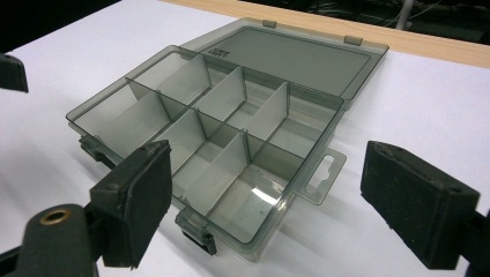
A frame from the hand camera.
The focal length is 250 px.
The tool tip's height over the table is 3.3 inches.
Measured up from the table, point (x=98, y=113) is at 1.1 inches.
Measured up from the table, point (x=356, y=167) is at 0.0 inches.
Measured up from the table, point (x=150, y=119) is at 0.8 inches.
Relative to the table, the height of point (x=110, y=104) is 1.1 inches.
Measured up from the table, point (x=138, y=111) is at 1.4 inches.
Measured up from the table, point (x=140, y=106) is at 1.5 inches.
